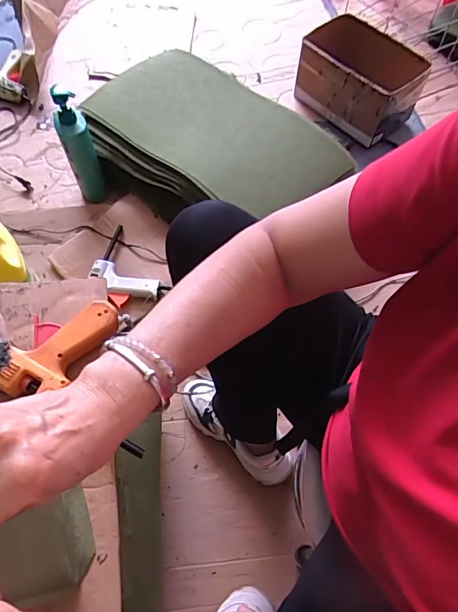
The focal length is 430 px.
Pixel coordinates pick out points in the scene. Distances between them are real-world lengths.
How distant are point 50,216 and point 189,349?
864 millimetres

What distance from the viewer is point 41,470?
0.673 ft

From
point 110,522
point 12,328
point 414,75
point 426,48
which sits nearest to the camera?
point 110,522

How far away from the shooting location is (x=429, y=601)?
27.7 cm

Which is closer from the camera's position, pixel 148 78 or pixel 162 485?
pixel 162 485

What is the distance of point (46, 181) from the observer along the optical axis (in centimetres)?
114.0

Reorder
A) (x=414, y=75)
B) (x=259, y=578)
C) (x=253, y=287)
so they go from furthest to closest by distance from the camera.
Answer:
(x=414, y=75), (x=259, y=578), (x=253, y=287)

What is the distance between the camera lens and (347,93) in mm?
1199

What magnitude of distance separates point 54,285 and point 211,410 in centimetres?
35.3

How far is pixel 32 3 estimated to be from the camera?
4.294ft

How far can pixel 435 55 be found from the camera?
1.348m

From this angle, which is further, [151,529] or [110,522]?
[151,529]

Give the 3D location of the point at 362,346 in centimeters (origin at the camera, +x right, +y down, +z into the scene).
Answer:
(16.5, 5.8, 54.2)

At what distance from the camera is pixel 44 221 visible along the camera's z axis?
3.434 feet

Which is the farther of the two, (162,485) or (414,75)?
(414,75)

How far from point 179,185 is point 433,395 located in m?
0.783

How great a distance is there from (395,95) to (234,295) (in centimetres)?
99.0

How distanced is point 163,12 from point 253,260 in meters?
1.368

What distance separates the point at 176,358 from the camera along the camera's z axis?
0.309 m

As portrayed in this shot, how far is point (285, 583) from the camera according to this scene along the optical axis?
69.1 centimetres

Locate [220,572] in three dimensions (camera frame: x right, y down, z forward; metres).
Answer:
(-0.016, 0.485, 0.692)

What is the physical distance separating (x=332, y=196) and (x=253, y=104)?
0.819m

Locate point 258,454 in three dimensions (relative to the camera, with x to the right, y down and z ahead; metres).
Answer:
(0.051, 0.268, 0.719)
